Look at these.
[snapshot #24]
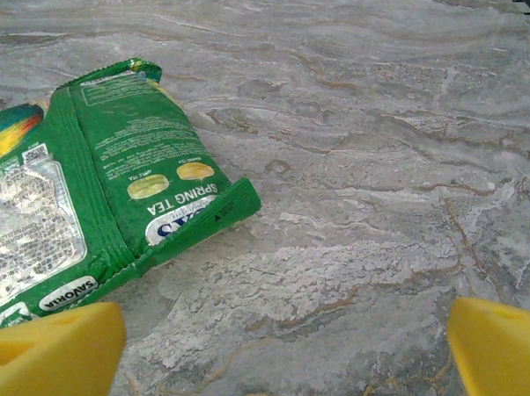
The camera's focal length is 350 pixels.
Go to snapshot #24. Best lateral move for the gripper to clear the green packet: right.
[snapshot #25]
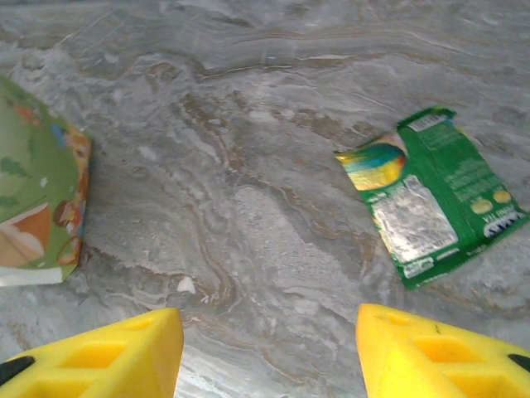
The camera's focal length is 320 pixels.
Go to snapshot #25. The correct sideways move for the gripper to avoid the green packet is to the left.
